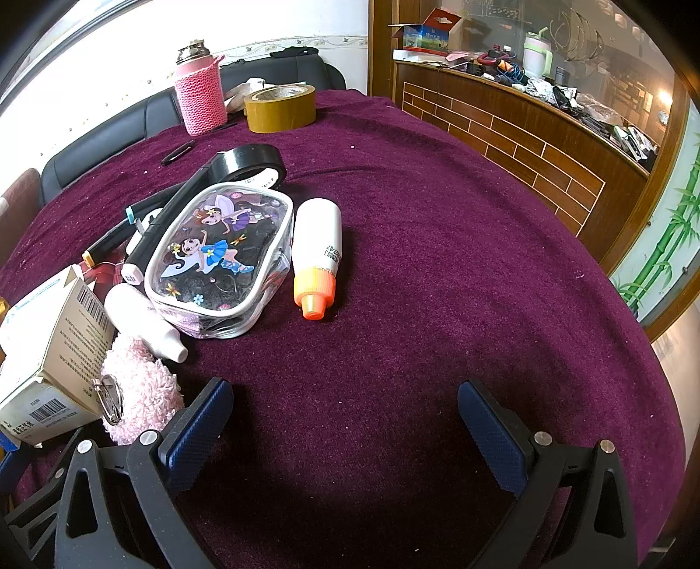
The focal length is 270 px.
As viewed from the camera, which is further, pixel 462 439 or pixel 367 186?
pixel 367 186

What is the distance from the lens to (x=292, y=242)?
138mm

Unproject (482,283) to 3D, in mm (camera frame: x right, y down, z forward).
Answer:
(82, -11, 147)

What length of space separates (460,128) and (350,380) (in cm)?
99.7

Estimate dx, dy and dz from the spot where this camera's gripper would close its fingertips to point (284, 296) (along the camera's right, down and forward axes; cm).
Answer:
(-3.4, -3.9, 1.3)

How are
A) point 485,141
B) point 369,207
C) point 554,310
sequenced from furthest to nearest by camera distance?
point 485,141 > point 369,207 > point 554,310

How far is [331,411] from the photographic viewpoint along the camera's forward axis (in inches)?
4.18

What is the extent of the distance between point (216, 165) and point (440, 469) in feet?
0.727

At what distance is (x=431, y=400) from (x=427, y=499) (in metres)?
0.045

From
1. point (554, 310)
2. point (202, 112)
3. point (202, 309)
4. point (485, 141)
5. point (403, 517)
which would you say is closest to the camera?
point (403, 517)

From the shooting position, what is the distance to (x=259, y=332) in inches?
5.06

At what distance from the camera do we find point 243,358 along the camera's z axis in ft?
0.394

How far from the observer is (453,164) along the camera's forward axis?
0.237 metres

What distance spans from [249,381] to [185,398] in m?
0.035

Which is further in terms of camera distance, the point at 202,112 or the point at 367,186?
the point at 202,112

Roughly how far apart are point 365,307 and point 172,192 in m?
0.176

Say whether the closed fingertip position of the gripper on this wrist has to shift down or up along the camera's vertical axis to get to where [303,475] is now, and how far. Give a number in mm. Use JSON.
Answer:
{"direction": "down", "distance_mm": 33}

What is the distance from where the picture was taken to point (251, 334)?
0.128 metres

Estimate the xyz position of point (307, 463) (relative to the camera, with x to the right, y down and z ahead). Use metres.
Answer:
(-0.015, 0.065, 0.093)

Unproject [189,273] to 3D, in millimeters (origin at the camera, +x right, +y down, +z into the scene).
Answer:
(-75, -13, 112)

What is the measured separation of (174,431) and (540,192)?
901mm

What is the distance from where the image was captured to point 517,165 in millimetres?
616

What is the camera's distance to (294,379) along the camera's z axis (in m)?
0.115

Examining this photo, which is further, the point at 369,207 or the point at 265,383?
the point at 369,207

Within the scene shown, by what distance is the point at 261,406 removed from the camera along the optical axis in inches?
4.19

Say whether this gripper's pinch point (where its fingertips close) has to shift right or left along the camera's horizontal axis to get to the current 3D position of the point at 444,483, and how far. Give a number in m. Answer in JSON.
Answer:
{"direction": "right", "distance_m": 0.039}

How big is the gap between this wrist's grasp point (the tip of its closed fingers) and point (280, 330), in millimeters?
40
